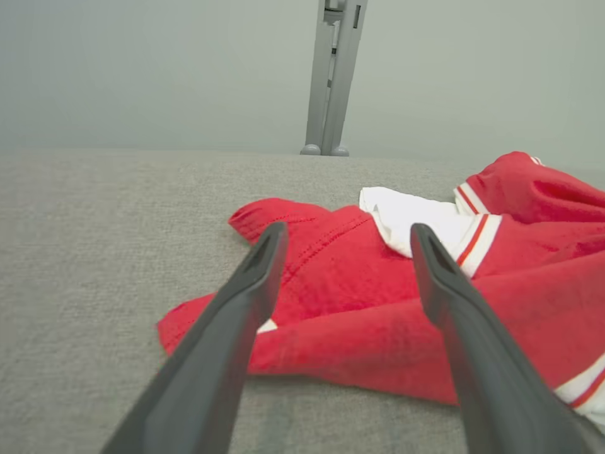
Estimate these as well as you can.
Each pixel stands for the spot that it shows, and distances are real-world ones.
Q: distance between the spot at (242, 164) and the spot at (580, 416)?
31.5cm
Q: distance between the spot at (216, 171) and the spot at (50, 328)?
17.5cm
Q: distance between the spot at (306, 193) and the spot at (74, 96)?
47.5cm
